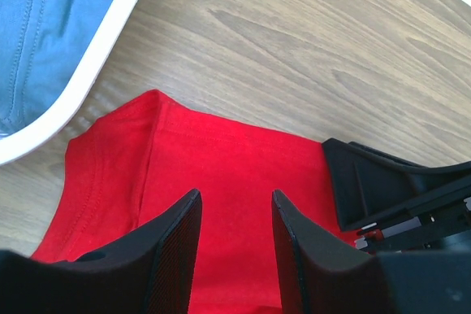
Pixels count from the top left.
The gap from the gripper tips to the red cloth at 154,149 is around 125 mm.
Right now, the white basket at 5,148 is 117 mm from the gripper tips.
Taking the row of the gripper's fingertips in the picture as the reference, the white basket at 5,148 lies above it.
